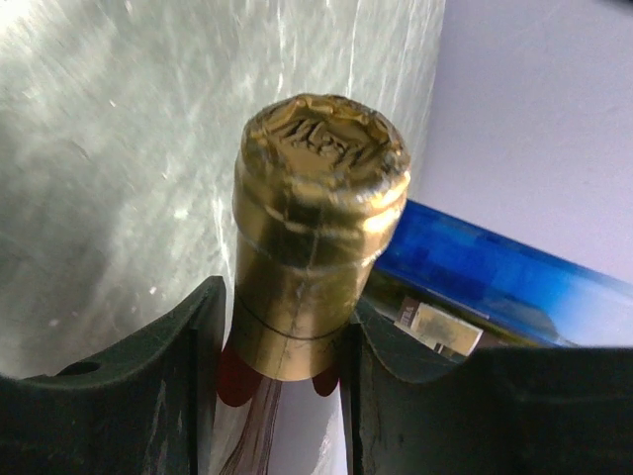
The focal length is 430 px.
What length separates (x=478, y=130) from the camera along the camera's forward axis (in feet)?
1.83

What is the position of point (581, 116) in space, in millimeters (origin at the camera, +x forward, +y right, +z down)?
(466, 283, -130)

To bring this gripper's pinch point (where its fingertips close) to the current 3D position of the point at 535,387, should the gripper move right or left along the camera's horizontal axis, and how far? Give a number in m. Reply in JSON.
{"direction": "right", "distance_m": 0.029}

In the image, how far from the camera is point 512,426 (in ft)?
0.12

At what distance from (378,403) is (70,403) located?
0.175 ft

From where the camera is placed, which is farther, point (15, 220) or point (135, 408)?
point (15, 220)

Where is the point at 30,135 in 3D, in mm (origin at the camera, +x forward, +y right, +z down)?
(105, -72, -26)

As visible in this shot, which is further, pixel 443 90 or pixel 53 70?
pixel 443 90

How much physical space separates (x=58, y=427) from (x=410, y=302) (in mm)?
384

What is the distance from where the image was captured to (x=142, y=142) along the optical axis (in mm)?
139

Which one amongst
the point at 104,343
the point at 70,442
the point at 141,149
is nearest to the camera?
the point at 70,442

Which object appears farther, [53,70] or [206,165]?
[206,165]

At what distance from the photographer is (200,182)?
0.575 ft

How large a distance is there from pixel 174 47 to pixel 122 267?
7.9 cm

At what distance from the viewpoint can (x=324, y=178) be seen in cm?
6.8

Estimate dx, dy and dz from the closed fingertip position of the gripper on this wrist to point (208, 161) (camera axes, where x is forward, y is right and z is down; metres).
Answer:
(0.027, -0.033, -0.049)

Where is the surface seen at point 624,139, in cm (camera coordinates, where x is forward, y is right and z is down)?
(46.7, 33.0, -10.5)

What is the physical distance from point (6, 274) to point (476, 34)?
45.9 cm

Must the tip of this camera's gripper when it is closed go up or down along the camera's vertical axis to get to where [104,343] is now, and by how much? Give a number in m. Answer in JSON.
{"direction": "down", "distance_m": 0.023}

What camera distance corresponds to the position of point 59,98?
0.354 feet

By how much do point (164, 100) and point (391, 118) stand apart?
0.924 feet

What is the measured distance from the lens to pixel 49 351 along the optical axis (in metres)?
0.14

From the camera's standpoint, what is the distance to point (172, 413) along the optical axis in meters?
0.09

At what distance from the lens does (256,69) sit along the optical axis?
18.0 centimetres

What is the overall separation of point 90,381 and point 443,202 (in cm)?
75.0

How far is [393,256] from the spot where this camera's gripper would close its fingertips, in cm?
20.6

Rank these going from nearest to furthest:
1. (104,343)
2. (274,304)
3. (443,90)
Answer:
1. (274,304)
2. (104,343)
3. (443,90)
